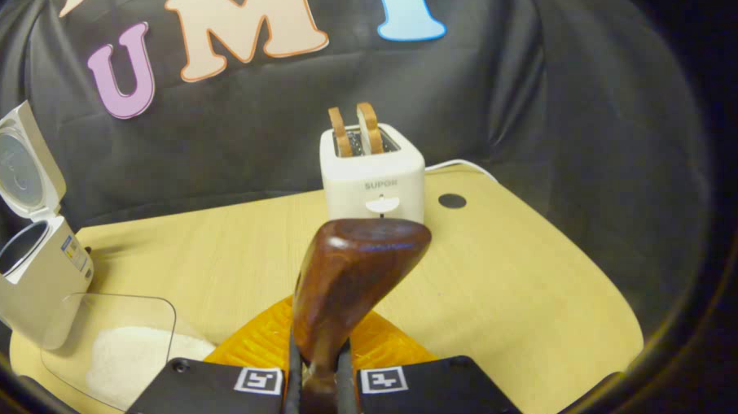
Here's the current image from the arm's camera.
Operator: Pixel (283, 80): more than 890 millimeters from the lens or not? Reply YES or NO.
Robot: NO.
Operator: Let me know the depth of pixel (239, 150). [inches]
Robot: 23.1 inches.
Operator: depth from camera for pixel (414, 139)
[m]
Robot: 0.607 meters.
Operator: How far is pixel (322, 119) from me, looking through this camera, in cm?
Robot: 58.1 centimeters.
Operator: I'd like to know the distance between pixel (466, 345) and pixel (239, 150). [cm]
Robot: 65.3 centimeters.
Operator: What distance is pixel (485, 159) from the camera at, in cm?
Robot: 65.2 centimeters.
